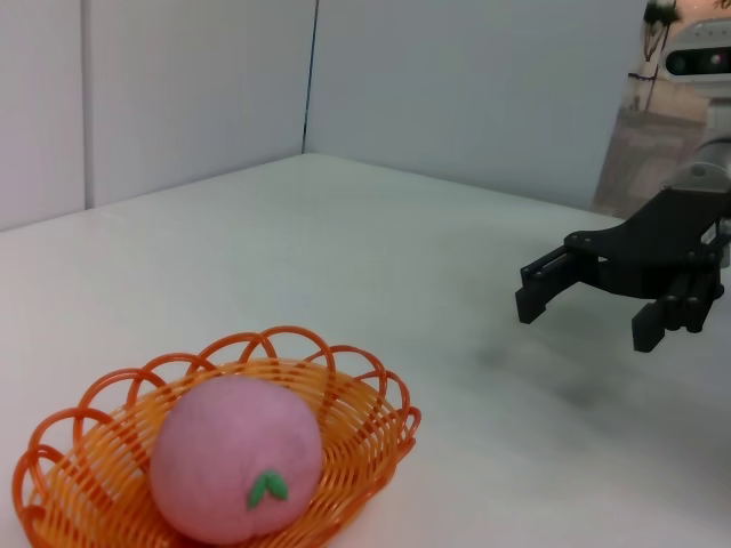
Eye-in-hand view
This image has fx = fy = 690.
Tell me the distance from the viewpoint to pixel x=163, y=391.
Around 0.314 m.
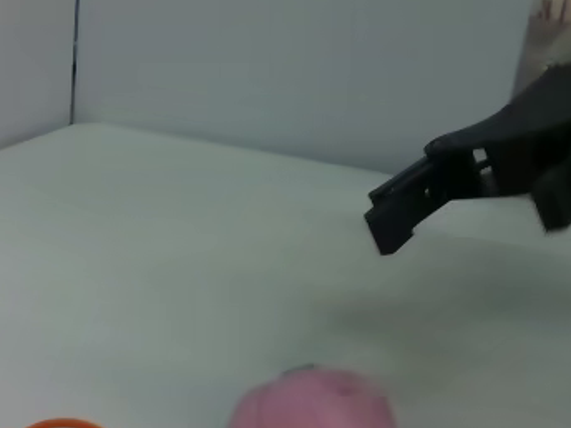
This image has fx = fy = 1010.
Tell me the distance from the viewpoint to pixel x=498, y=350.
Around 0.576 m.
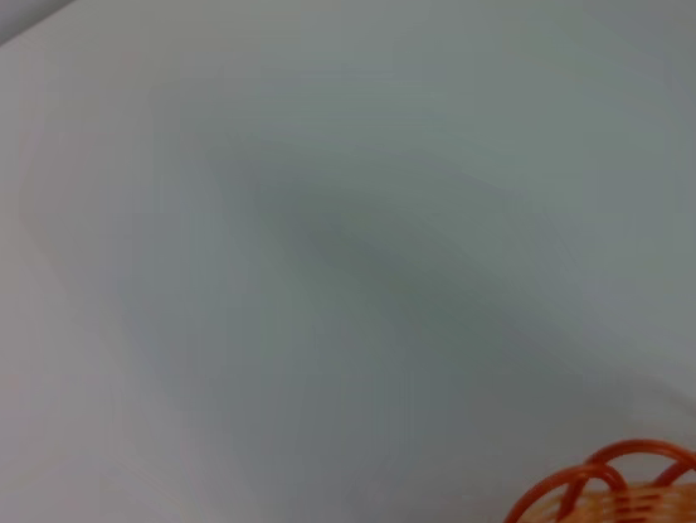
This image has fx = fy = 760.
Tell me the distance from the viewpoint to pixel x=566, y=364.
Around 0.282 m.
